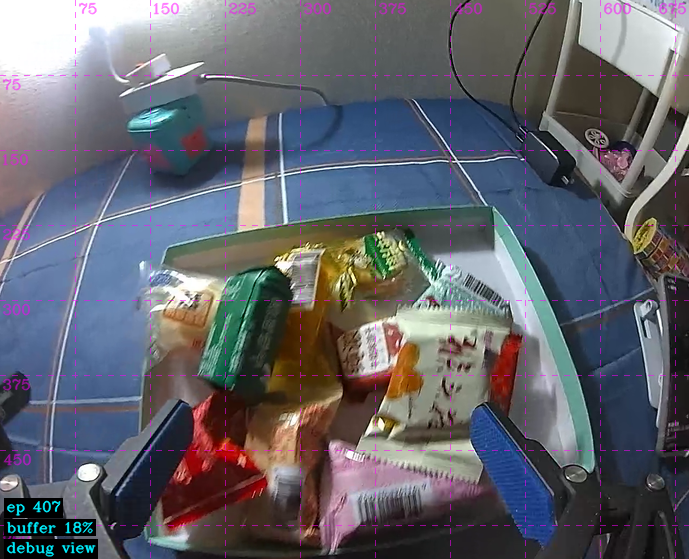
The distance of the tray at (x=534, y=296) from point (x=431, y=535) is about 18.7 centimetres.
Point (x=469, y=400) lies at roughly 14.9 centimetres from the camera.
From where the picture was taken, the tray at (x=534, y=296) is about 23.1 centimetres away.
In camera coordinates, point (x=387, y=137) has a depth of 39.0 centimetres.
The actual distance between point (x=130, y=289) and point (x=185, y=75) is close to 23.8 centimetres.
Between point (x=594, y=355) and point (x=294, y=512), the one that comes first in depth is point (x=294, y=512).
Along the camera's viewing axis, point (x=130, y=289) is 26.9 centimetres out.
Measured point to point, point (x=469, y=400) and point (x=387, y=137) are 33.8 centimetres apart.
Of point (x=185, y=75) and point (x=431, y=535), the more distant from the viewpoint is point (x=185, y=75).
